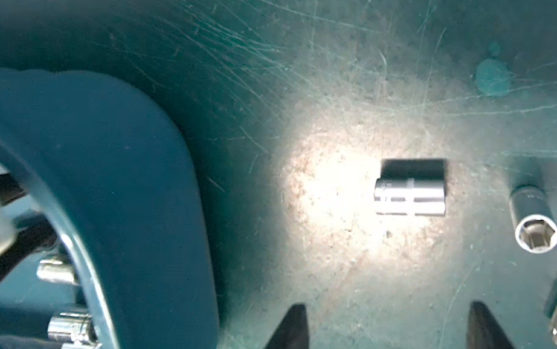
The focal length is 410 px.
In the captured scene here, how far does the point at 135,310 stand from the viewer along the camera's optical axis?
13.5 centimetres

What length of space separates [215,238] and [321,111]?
7.5 centimetres

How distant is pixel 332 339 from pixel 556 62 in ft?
0.474

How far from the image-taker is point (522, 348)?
16.1cm

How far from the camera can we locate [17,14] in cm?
18.4

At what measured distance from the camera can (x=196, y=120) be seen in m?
0.174

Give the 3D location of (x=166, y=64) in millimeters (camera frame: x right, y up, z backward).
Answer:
(-42, 41, -169)

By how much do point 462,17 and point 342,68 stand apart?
0.045 meters

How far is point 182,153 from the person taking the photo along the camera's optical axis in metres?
0.166

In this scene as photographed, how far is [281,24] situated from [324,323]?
12.3cm

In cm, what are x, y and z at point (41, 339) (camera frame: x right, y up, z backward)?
(-11.4, -7.5, -25.4)

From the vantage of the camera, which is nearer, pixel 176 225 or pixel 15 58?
pixel 176 225

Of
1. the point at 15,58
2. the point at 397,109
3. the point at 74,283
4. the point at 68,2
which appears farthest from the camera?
the point at 74,283

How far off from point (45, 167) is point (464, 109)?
4.84 inches

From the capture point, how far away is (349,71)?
0.142 meters

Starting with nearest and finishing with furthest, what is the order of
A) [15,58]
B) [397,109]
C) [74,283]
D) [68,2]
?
1. [397,109]
2. [68,2]
3. [15,58]
4. [74,283]

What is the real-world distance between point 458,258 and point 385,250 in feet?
0.097

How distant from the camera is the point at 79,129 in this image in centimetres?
13.4

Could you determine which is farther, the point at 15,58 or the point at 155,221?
the point at 15,58

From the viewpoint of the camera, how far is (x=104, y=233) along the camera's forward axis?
124 millimetres

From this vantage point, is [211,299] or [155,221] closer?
[155,221]

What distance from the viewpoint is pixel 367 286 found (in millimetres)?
177

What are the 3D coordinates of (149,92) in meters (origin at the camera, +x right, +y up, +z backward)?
(-0.049, 0.032, -0.177)
